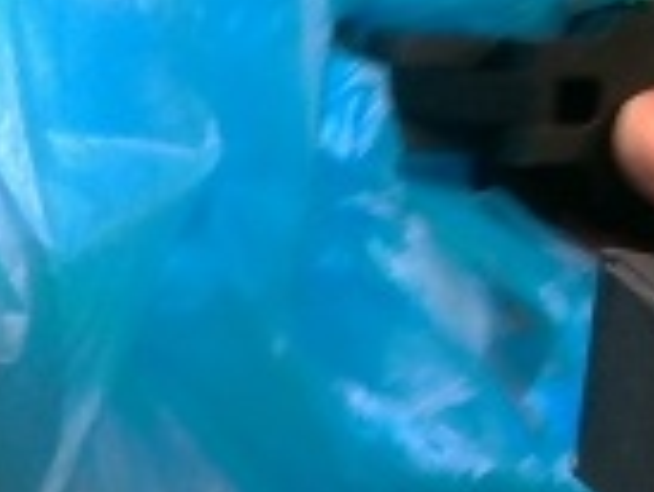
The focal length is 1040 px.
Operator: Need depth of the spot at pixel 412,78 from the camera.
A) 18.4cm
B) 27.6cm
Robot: A
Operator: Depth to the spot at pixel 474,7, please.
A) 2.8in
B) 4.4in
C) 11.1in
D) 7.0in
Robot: D
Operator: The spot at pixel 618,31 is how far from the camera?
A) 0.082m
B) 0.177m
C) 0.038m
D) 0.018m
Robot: B
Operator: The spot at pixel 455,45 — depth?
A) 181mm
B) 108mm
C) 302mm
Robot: A
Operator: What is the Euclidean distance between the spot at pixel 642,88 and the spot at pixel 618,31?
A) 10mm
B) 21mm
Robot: A
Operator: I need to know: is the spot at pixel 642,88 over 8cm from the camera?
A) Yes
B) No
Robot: A
